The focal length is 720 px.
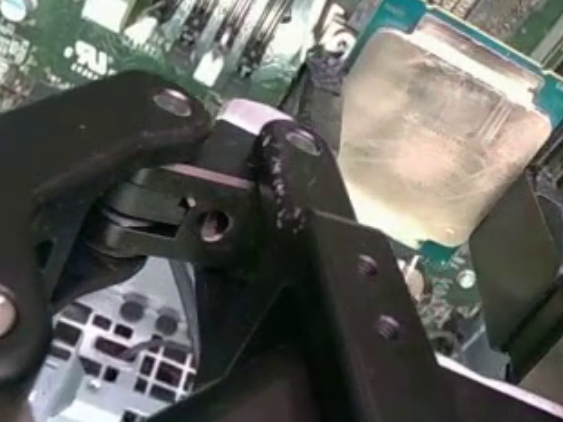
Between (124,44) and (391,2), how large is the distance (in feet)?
0.461

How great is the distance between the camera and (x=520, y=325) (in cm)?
12.4

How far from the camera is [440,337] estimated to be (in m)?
0.309

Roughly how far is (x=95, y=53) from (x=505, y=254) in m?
0.168

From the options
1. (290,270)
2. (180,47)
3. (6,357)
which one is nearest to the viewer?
(6,357)

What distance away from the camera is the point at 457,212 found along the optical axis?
15.2 cm

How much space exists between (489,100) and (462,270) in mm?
165

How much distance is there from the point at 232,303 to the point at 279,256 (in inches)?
0.60

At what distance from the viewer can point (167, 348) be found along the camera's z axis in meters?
0.331

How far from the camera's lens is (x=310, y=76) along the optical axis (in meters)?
0.137

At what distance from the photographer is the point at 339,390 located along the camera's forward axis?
0.071 m

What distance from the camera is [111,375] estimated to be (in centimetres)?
31.8

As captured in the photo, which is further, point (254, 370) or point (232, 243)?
point (232, 243)

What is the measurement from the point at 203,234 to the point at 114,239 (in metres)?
0.013

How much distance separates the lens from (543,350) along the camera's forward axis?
0.370 feet

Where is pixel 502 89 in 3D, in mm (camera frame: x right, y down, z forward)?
(43, -24, 135)

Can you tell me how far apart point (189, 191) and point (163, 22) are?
14.2 centimetres

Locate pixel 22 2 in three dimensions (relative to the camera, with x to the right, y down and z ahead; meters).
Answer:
(-0.083, -0.068, 0.244)

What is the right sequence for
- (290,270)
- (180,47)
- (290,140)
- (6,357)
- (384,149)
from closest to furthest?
(6,357) → (290,270) → (290,140) → (384,149) → (180,47)

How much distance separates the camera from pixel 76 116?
9.5 cm

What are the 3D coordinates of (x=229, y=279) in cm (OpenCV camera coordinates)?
(-0.8, 1.0, 11.0)

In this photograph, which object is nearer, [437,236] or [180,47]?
[437,236]

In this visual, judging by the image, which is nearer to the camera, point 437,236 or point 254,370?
point 254,370
